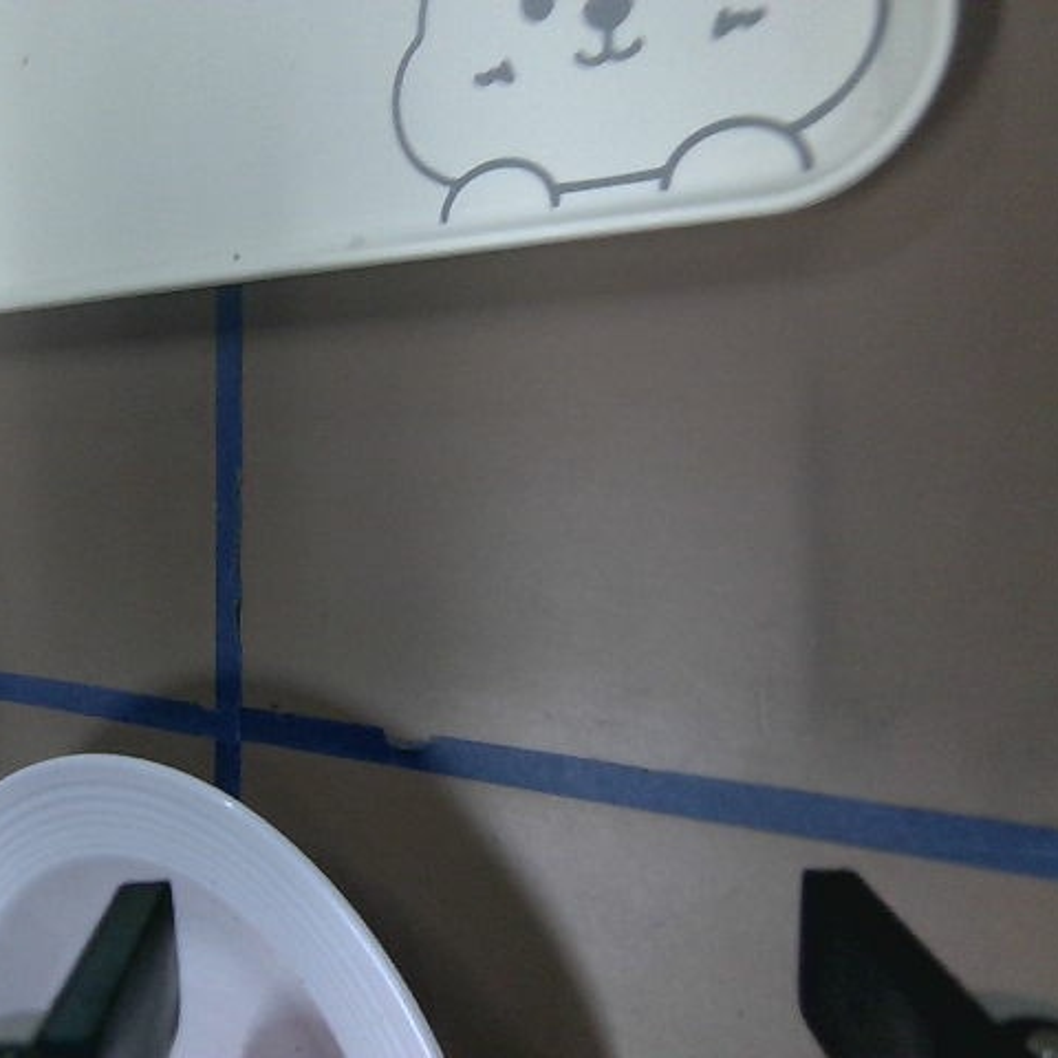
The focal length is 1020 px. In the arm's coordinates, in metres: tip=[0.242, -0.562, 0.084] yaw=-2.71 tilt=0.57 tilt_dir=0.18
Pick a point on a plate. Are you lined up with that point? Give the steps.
Plate: pixel (20, 155)
Where the gripper would land: (658, 798)
Gap right in the picture ~ -0.203 m
Gap up in the picture ~ 0.190 m
Picture right, in the arm's axes = (cos(yaw), sin(yaw)) = (cos(-2.71), sin(-2.71)) = (-0.908, -0.418)
Picture up, in the arm's axes = (-sin(yaw), cos(yaw)) = (0.418, -0.908)
Move = gap right * picture right + gap up * picture up = -0.203 * (-0.908, -0.418) + 0.190 * (0.418, -0.908) = (0.264, -0.088) m
New position = tip + move = (0.242, -0.562) + (0.264, -0.088) = (0.506, -0.650) m
Distance to move = sqrt(0.264**2 + (-0.088)**2) = 0.278 m
Lined up (within 0.02 m)? 0.278 >= 0.02, so no
